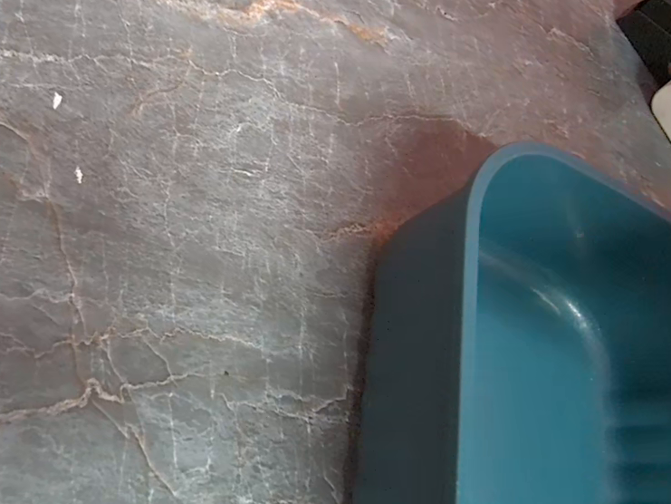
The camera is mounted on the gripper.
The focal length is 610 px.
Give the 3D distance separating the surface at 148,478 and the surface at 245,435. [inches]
1.6 inches
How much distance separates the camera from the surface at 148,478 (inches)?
7.9 inches
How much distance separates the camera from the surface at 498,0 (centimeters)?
40.2 centimeters
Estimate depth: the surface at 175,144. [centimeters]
23.9 centimeters
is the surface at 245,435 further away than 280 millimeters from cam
no
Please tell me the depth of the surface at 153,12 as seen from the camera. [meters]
0.249 meters
